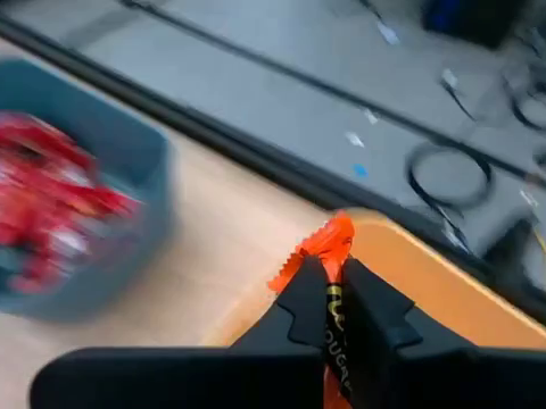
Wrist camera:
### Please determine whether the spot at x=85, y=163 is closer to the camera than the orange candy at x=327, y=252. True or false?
False

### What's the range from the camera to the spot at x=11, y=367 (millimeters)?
It's about 247mm away.

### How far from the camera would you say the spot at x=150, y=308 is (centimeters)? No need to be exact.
Depth: 27cm.

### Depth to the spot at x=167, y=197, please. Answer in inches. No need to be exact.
Around 10in.

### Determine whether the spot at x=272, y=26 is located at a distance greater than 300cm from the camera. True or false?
False

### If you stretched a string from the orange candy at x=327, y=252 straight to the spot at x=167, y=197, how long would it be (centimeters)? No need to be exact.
They're about 17cm apart.

